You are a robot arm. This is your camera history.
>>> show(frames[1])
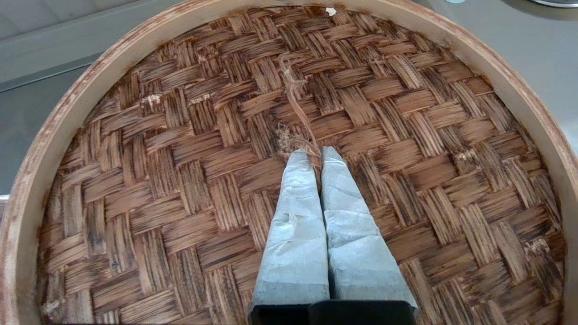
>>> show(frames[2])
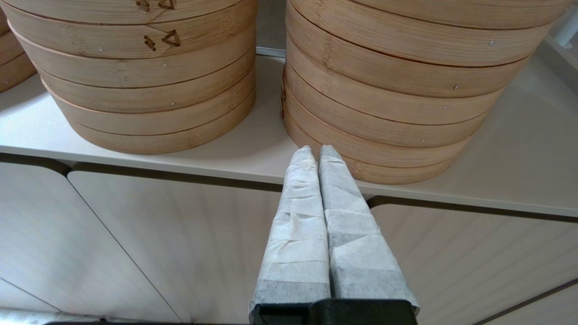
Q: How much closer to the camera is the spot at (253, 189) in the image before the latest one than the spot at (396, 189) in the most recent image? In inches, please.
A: 6.6 inches.
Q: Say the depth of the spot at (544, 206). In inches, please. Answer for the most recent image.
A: 12.6 inches.
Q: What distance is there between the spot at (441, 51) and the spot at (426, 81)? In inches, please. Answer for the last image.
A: 1.0 inches.
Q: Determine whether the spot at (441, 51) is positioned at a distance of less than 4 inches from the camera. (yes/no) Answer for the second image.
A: No.
